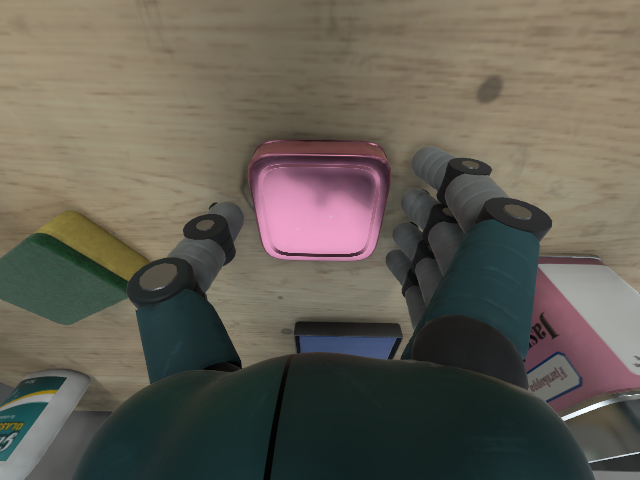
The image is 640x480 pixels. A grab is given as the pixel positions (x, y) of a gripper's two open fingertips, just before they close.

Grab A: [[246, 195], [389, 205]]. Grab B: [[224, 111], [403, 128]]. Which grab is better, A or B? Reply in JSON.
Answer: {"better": "A", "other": "slips"}

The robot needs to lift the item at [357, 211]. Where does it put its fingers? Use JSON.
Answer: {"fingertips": [[247, 202], [390, 204]]}

